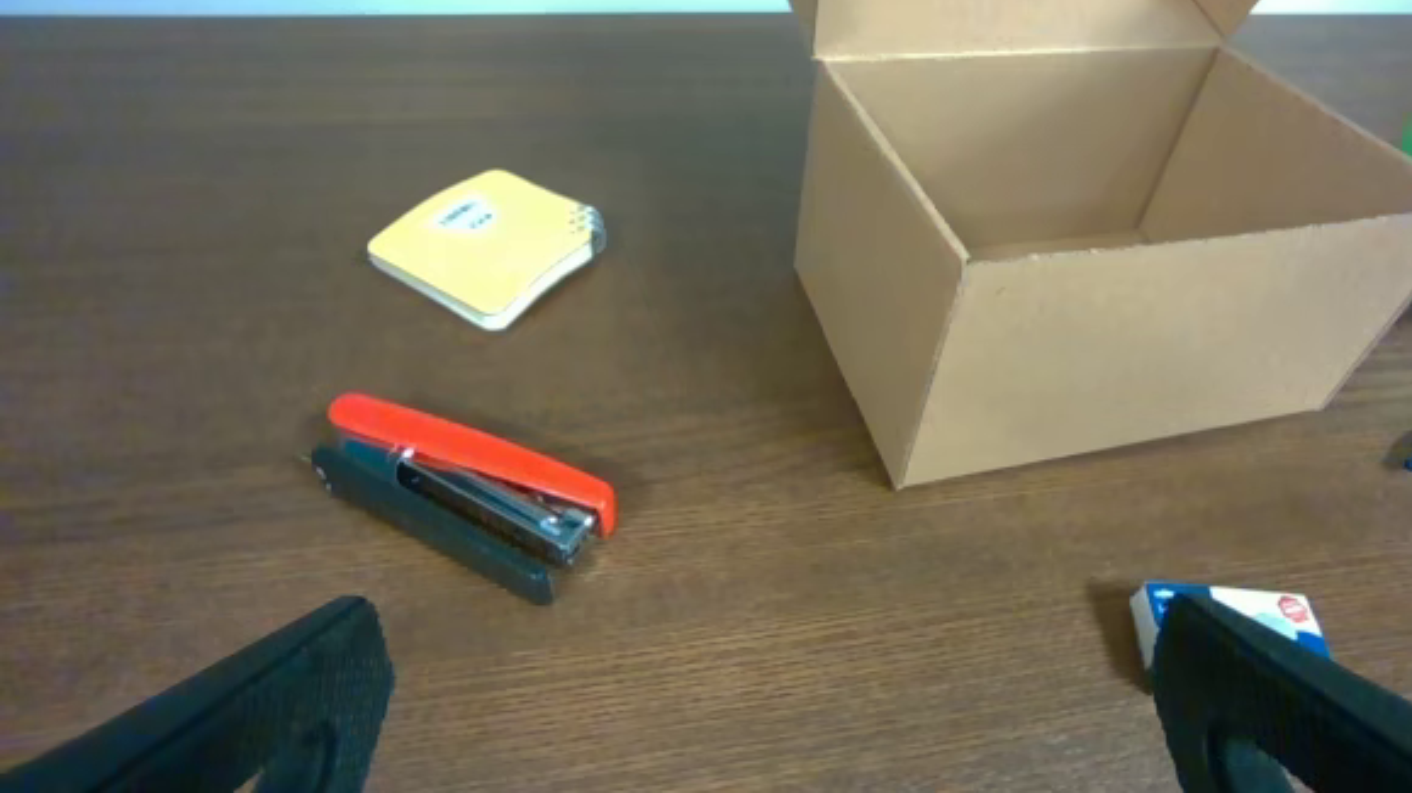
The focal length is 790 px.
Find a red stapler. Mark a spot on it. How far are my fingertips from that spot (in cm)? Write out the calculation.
Where the fingertips would meet: at (771, 636), depth ≈ 9.5 cm
Red stapler: at (490, 499), depth ≈ 24.9 cm
Forward = object depth - fingertip depth = 24.9 - 9.5 = 15.4 cm
Right of the fingertips ≈ -9.0 cm
Down from the fingertips ≈ 1.1 cm
Total distance = √(forward² + right² + down²) = √(15.4² + (-9.0)² + 1.1²) = 17.9 cm
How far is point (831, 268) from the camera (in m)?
0.32
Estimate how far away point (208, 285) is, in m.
0.33
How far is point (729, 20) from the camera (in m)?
0.57
